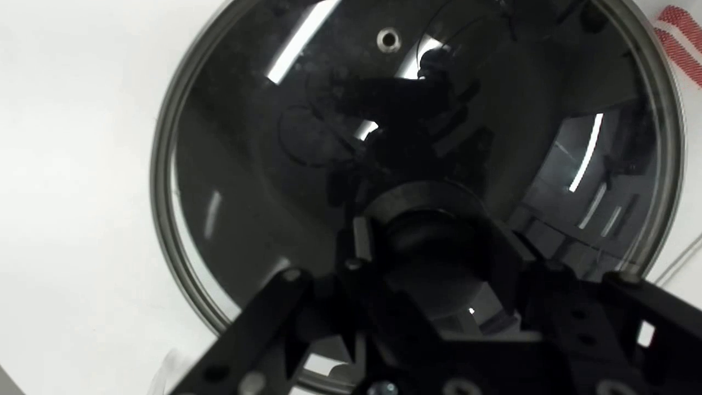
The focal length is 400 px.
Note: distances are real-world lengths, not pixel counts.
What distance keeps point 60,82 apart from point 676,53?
449 mm

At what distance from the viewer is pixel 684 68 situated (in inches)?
11.33

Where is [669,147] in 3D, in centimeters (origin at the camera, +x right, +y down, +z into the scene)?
(14.9, -2.4, 18.9)

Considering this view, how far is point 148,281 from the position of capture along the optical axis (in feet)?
1.234

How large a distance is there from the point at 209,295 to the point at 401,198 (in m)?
0.123

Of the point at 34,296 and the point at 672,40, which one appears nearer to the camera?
the point at 672,40

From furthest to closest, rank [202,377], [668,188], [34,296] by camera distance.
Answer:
[34,296]
[668,188]
[202,377]

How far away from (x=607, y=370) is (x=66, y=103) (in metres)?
0.372

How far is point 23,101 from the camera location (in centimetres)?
31.1

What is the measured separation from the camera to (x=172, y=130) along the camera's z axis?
187mm

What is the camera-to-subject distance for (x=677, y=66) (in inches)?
11.29

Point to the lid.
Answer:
[262, 164]

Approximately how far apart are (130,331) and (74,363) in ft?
0.272

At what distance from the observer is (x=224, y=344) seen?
0.305 feet

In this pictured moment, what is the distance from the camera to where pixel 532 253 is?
0.136 m

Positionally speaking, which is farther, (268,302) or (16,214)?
(16,214)

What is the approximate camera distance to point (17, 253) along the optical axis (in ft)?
1.202

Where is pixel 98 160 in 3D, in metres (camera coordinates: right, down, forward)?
(-0.206, -0.031, 0.328)
